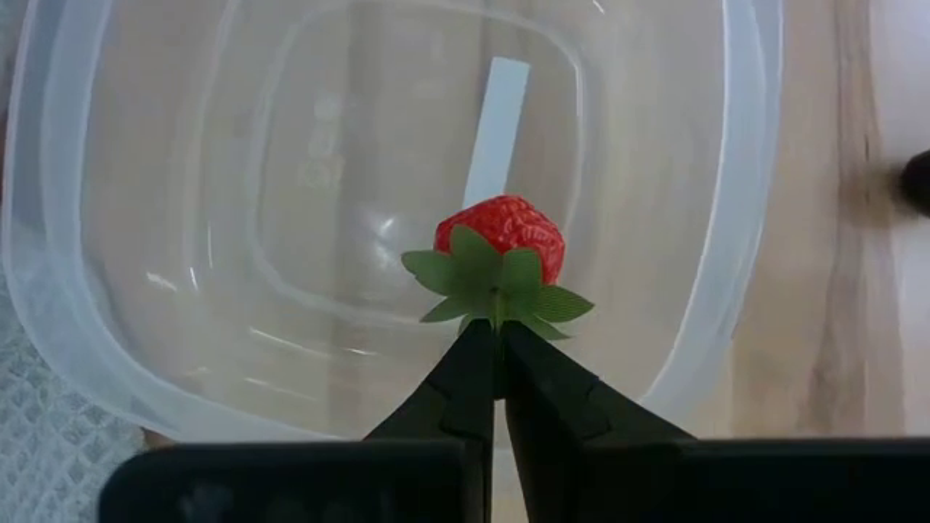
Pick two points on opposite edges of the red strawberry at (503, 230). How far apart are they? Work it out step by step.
True size ≈ 3.1 cm
Opposite edges: (451, 215), (564, 249)
Size in the image = √((564 - 451)² + (249 - 215)²) = 118 px
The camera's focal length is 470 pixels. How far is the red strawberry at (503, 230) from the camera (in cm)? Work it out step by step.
Depth = focal length × true size / size in the image = 470 × 3.1 / 118 = 12.3 cm
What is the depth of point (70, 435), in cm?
14.4
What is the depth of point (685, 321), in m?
0.155
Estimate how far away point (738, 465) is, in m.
0.035
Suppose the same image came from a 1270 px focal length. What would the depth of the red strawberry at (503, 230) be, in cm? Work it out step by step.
Depth = focal length × true size / size in the image = 1270 × 3.1 / 118 = 33.4 cm
